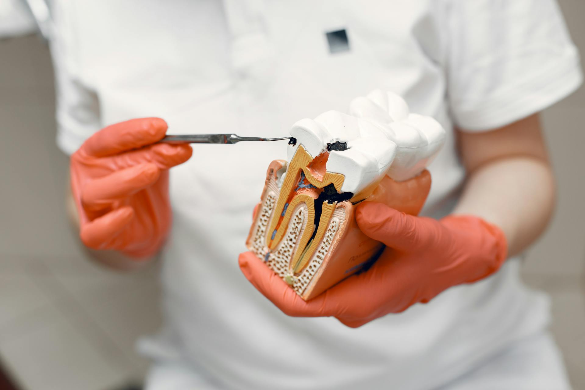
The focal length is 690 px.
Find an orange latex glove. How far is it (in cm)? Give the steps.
Position in the image: (396, 267)
Opposite edges: (267, 297), (504, 237)
Size in pixels = sqrt((504 - 267)^2 + (297 - 237)^2) = 244 px
True size: about 18.9 cm
Distance from the camera = focal length * true size / size in pixels = 690 * 18.9 / 244 = 53.4 cm
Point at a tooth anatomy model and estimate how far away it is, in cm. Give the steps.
Position in the image: (339, 183)
Opposite edges: (272, 269), (408, 108)
Size in pixels = sqrt((408 - 272)^2 + (269 - 108)^2) = 211 px
True size: about 14.8 cm
Distance from the camera = focal length * true size / size in pixels = 690 * 14.8 / 211 = 48.4 cm
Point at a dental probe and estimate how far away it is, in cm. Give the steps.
Position in the image: (213, 138)
Opposite edges: (160, 140), (290, 137)
Size in pixels = sqrt((290 - 160)^2 + (140 - 137)^2) = 130 px
True size: about 9.5 cm
Distance from the camera = focal length * true size / size in pixels = 690 * 9.5 / 130 = 50.4 cm
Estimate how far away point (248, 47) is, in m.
0.600
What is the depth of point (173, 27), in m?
0.628
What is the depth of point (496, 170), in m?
0.669
